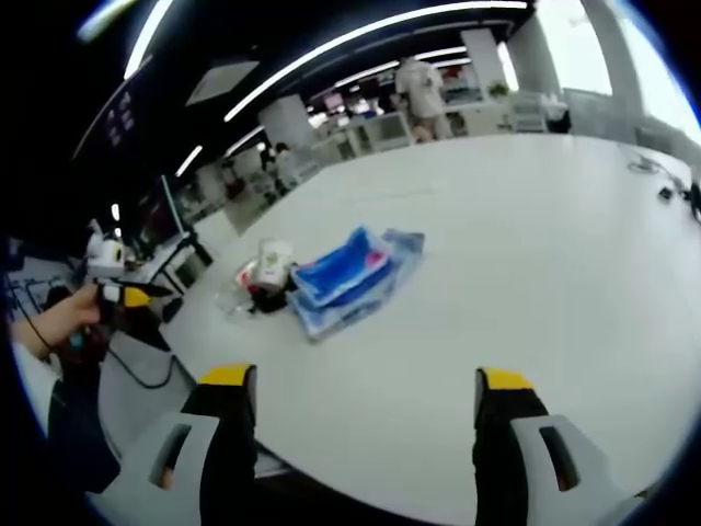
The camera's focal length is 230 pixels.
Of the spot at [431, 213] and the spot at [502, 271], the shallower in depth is the spot at [502, 271].
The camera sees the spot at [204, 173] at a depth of 156.9 inches.
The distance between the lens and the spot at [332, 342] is 10.9 inches.
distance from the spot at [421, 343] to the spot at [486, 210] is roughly 11.2 inches
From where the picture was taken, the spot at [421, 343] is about 9.2 inches away.
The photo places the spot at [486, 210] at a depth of 14.7 inches.
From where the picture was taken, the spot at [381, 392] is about 8.1 inches away.
